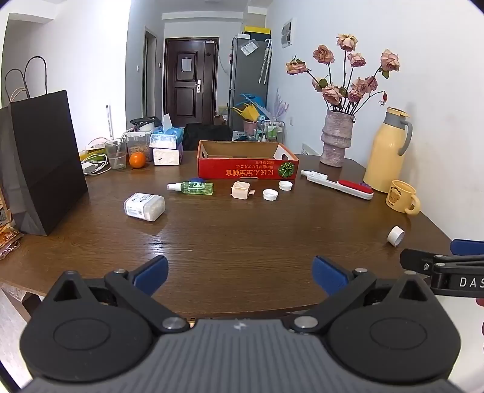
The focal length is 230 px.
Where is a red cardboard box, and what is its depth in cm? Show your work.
Pixel: (248, 165)
Edges: (196, 159), (298, 161)
Apparent size = √((298 − 196)² + (161 − 159)²) = 102 px
True size ≈ 32.9 cm
Depth = focal length × true size / apparent size = 230 × 32.9 / 102 = 74.2 cm
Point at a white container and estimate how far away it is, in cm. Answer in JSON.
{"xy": [144, 206], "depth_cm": 47.3}
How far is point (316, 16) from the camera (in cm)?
134.6
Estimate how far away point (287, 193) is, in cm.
66.2
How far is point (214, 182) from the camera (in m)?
0.693
